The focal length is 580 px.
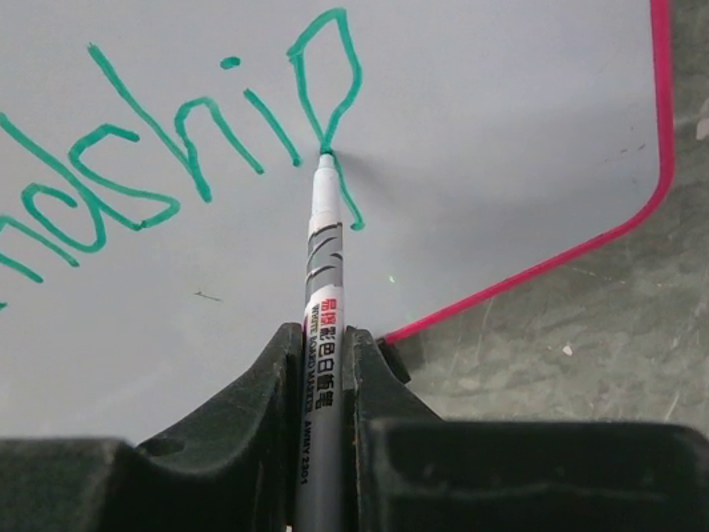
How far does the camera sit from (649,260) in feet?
0.877

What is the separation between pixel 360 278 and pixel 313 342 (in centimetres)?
9.3

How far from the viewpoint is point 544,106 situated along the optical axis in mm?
185

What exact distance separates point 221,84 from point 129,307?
99mm

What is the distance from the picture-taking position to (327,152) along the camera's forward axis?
0.594 feet

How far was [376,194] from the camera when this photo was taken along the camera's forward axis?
19.5cm

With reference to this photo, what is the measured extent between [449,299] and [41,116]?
159mm

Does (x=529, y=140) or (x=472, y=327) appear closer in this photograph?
(x=529, y=140)

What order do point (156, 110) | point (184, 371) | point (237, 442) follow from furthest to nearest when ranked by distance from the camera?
point (184, 371)
point (156, 110)
point (237, 442)

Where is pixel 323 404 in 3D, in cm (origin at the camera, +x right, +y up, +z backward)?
(-0.6, -2.7, -11.3)

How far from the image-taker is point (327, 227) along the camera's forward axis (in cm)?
16.1

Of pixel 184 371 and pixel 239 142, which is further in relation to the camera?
pixel 184 371

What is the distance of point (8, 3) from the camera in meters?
0.141

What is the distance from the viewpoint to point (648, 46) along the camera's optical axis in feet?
0.593

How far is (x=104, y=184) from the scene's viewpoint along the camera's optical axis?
180 mm

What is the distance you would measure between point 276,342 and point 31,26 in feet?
0.334

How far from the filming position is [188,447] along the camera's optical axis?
75 millimetres

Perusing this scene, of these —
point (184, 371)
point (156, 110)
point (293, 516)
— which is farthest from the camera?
point (184, 371)

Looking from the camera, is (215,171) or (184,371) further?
(184,371)

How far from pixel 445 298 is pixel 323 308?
4.28 inches

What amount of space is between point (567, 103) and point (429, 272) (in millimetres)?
78

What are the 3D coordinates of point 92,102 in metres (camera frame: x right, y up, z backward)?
(-0.073, 0.046, -0.161)

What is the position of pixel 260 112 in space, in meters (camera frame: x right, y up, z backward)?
(-0.027, 0.045, -0.168)
